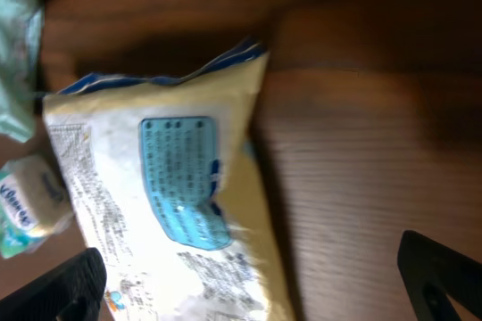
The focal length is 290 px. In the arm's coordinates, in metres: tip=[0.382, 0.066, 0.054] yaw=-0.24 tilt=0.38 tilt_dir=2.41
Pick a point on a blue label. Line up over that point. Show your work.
Blue label: at (182, 178)
Spot straight below the gripper: (283, 195)
Gap right in the picture ≈ -0.033 m
Gap up in the picture ≈ 0.020 m
Picture right, in the arm's axes = (cos(yaw), sin(yaw)) = (cos(-0.24), sin(-0.24)) = (0.971, -0.238)
Picture up, in the arm's axes = (-sin(yaw), cos(yaw)) = (0.238, 0.971)
Move = gap right × picture right + gap up × picture up = -0.033 × (0.971, -0.238) + 0.020 × (0.238, 0.971) = (-0.027, 0.027) m
Target = tip + move = (0.382, 0.066) + (-0.027, 0.027) = (0.355, 0.093) m
Distance to move = √((-0.027)² + 0.027²) = 0.038 m
Lined up before moving (within 0.02 m)? 0.038 ≥ 0.02, so no
